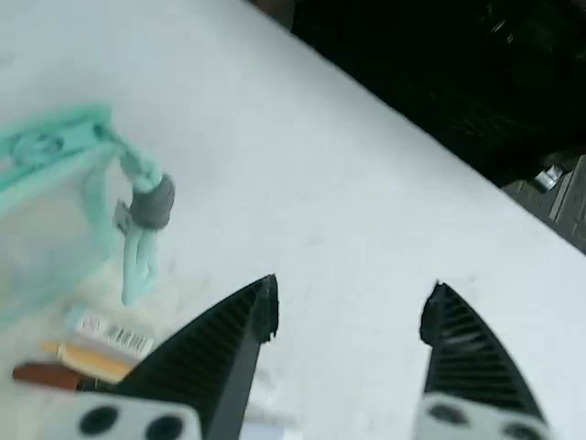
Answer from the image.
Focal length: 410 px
Which is the more distant of the surface at 547,217 and the surface at 83,91? Answer: The surface at 547,217 is deeper.
What is the distance between the camera and the surface at 48,254? Answer: 0.293 m.
Give the 3D distance separating the surface at 69,419 and the surface at 241,311. Answer: Best guess: 0.049 m.
What's the distance to the surface at 284,42 from the camera position? Answer: The depth is 0.412 m.
Give the 3D distance separating the surface at 284,42 and the surface at 48,254. Answer: 0.284 m
For the surface at 285,167 and the surface at 69,419, which is farther from the camera? Answer: That would be the surface at 285,167.
